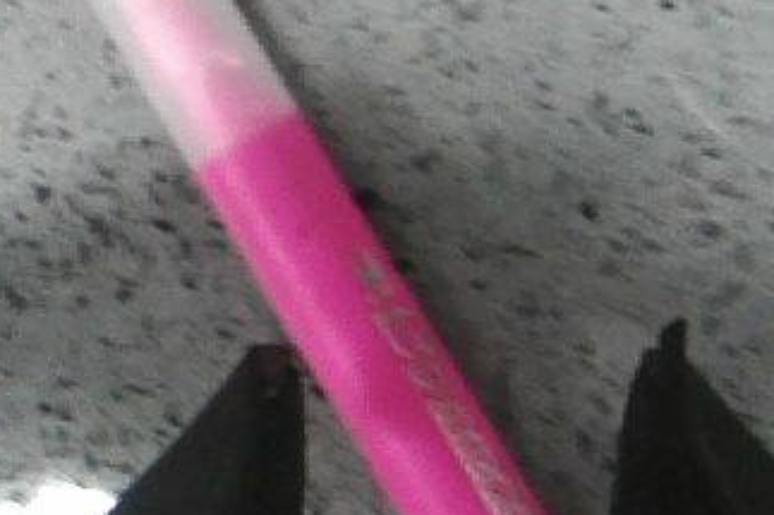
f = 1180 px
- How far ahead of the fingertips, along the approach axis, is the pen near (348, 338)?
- ~1.0 inches
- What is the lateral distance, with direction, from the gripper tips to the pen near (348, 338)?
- 0.5 inches left
